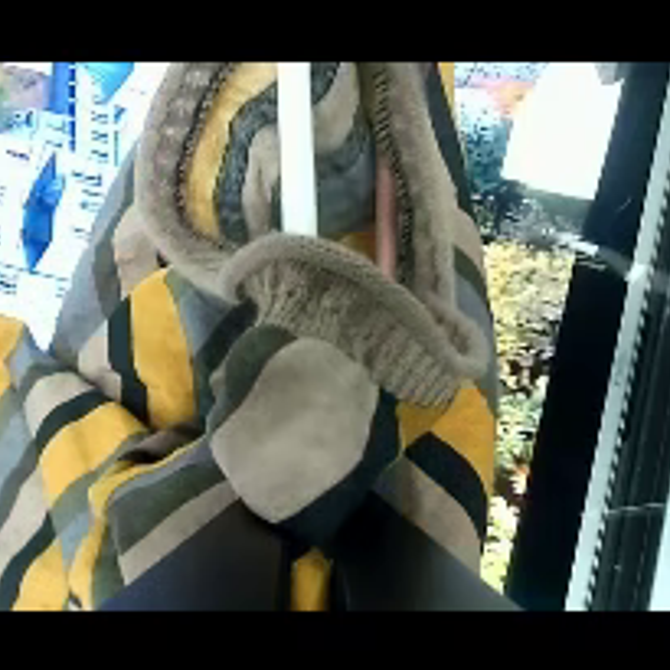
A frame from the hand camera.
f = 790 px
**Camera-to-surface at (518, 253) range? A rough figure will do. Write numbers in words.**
Forty-seven centimetres

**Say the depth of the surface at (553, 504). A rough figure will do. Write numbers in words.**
Forty-four centimetres

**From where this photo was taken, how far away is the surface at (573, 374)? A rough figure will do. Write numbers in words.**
Forty-five centimetres

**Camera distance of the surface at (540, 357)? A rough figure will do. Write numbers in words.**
Forty-six centimetres

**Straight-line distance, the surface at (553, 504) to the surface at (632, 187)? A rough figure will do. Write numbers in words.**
Twenty centimetres

